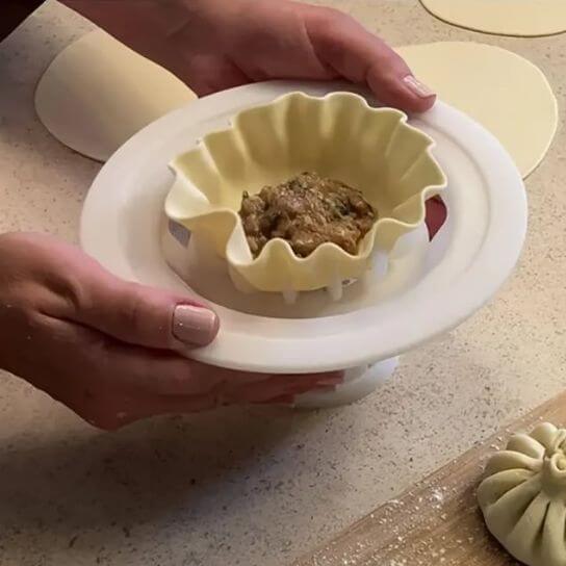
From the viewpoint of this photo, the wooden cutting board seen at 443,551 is 58.1cm away.
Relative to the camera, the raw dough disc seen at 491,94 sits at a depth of 81.4cm.
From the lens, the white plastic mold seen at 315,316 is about 58.8cm away.
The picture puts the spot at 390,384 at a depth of 66.6cm.
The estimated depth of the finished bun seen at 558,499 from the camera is 57.7cm.
